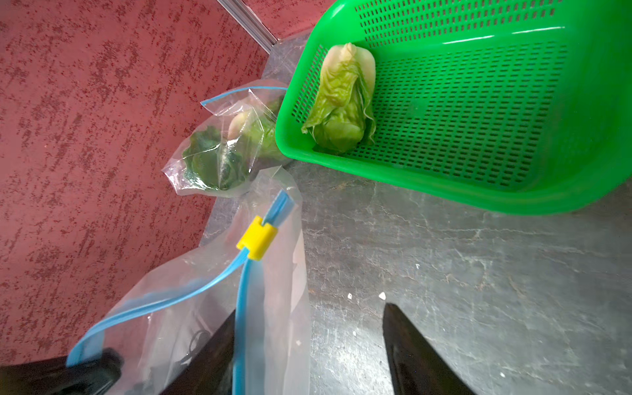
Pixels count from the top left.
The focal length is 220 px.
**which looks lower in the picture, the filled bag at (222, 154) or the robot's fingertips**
the robot's fingertips

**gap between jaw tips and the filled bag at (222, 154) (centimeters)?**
34.5

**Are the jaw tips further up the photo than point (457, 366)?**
yes

